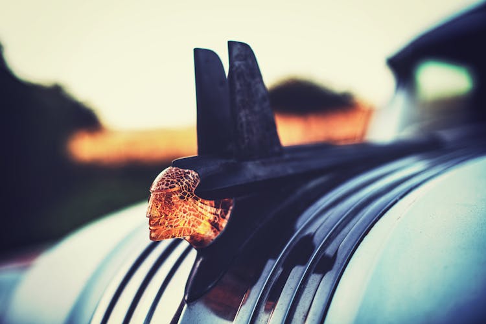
The dark metal fin located at x=250, y=106 has a width of 3.3 cm.
A ruler laid along the dark metal fin located at x=250, y=106 would read about 10.0 cm.
The dark metal fin located at x=250, y=106 is at a depth of 28.9 cm.
To fit around the carved face profile located at x=184, y=209, the fingers should spread 5.6 cm.
